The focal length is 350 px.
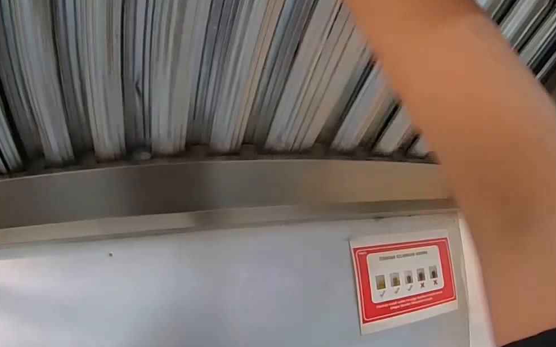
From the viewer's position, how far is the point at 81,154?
1.590ft

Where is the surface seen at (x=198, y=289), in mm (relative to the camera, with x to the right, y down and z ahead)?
(-153, 214, 619)

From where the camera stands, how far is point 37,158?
47.3cm

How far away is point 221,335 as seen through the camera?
626 mm

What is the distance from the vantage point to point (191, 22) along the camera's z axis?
1.315ft

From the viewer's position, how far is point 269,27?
431 millimetres

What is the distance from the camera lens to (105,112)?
43.7cm

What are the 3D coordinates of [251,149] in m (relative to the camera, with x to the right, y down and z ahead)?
(-0.047, -0.043, 0.623)

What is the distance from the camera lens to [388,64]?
17.5cm

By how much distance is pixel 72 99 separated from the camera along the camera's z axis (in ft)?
1.379

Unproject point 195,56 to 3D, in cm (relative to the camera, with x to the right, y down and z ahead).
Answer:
(-11.2, -16.1, 44.2)

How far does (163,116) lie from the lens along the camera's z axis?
486 millimetres
